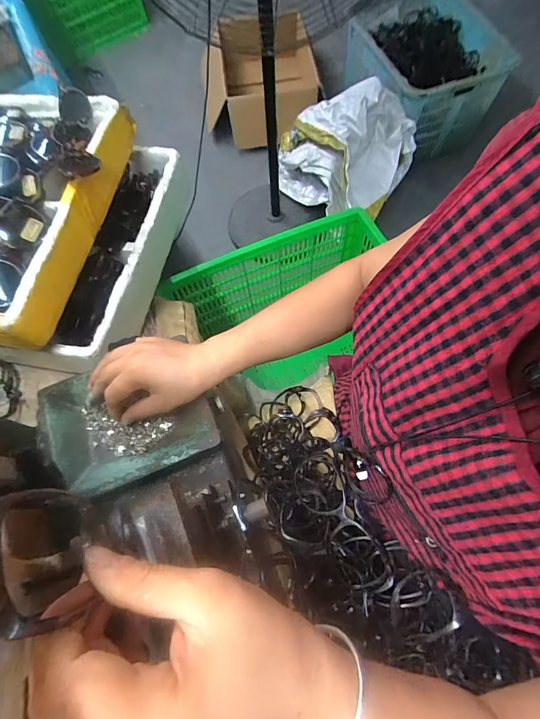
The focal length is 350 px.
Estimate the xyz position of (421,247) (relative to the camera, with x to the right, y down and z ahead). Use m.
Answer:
(0.109, -0.080, 0.251)

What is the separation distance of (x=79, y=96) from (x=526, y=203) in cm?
57.4

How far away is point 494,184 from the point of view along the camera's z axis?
0.22 m

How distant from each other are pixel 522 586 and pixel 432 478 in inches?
3.17

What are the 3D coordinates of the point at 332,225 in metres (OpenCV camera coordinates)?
(0.181, -0.388, 1.018)

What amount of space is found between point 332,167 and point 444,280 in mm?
1188

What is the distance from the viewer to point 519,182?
0.21 m

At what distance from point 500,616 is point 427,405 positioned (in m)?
0.16

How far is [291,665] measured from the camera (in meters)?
0.16

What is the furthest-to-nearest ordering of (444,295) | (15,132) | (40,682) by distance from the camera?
(15,132) > (444,295) > (40,682)

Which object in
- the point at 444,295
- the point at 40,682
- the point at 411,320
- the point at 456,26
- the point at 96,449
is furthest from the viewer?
the point at 456,26

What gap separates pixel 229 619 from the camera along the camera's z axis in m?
0.15

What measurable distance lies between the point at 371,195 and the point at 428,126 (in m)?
0.35

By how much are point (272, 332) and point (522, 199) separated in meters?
0.24

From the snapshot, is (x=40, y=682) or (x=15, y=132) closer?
(x=40, y=682)

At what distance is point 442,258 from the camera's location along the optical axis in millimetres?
240

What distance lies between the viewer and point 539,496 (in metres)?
0.19

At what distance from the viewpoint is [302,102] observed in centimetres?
172.5

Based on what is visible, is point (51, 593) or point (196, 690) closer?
point (196, 690)

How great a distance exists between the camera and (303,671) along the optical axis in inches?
6.43

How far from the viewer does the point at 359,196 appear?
1.30 meters

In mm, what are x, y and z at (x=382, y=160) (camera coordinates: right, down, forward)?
(406, -717, 1268)

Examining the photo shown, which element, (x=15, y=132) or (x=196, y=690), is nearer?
(x=196, y=690)
